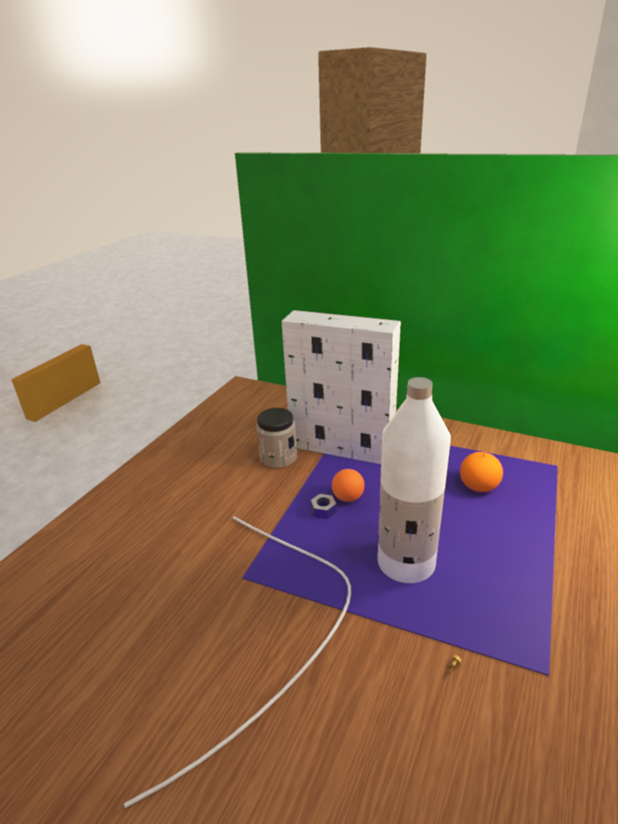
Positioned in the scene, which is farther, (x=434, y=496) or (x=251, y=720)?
(x=434, y=496)

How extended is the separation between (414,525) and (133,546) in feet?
1.510

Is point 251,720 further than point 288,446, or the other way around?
point 288,446

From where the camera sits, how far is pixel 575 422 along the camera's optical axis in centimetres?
116.9

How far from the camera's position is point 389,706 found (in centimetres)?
63.5

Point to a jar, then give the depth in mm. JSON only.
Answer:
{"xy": [277, 438], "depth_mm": 999}

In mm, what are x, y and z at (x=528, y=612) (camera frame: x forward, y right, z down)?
(736, 302, 277)

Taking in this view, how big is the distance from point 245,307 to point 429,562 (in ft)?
11.471

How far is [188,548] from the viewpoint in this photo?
869 millimetres

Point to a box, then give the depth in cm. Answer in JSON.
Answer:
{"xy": [340, 381], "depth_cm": 97.4}

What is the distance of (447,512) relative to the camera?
0.914 m

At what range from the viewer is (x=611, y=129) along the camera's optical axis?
4.327 metres

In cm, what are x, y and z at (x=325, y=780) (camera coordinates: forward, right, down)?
(57.0, 1.8, 39.3)

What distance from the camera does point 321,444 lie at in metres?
1.065

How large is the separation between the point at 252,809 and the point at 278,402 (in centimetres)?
83.2

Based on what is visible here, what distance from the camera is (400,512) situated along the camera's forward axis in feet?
2.374

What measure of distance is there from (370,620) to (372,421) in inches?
14.71

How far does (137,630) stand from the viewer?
29.11 inches

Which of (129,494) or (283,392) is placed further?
(283,392)
